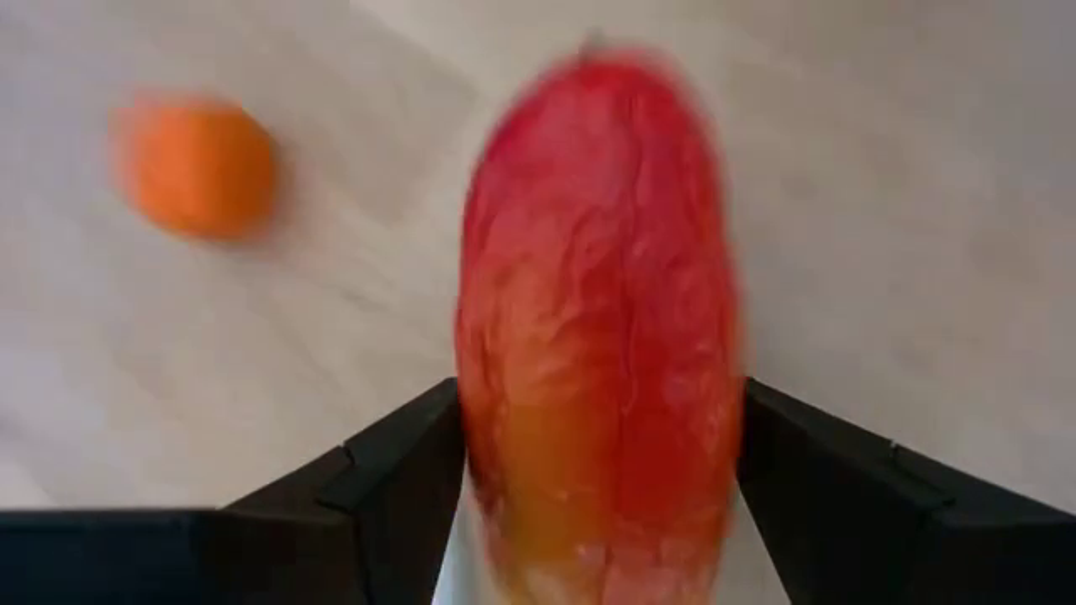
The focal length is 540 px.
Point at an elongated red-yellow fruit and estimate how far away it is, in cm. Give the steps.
Pixel: (599, 328)
Endpoints: (455, 341), (737, 321)
Size in the image = √((737 - 455)² + (341 - 321)²) = 283 px
Actual size ≈ 4.5 cm
Depth = focal length · actual size / size in the image = 540 · 4.5 / 283 = 8.6 cm
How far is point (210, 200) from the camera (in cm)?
15.1
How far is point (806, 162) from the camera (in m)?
0.130
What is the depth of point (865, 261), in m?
0.125
